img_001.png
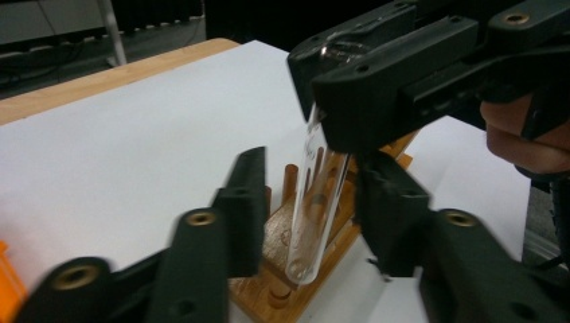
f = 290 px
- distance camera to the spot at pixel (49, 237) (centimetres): 22.6
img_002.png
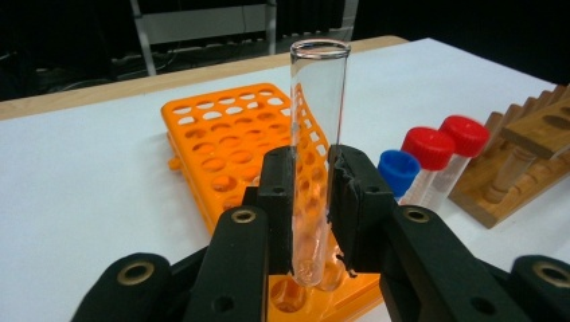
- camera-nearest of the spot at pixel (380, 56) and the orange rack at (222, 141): orange rack at (222, 141)
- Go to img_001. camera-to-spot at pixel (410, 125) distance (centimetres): 7.4
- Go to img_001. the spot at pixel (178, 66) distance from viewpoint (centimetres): 50.3
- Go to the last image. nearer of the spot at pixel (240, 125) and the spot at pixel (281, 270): spot at pixel (281, 270)
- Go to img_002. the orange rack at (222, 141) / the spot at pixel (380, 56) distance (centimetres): 41.9
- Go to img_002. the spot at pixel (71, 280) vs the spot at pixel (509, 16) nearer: spot at pixel (71, 280)
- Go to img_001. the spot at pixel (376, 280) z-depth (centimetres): 23.1
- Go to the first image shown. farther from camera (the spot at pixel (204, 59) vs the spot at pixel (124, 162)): spot at pixel (204, 59)
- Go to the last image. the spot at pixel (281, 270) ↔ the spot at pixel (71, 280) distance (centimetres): 18.6
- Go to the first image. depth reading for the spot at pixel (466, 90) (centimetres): 7.1
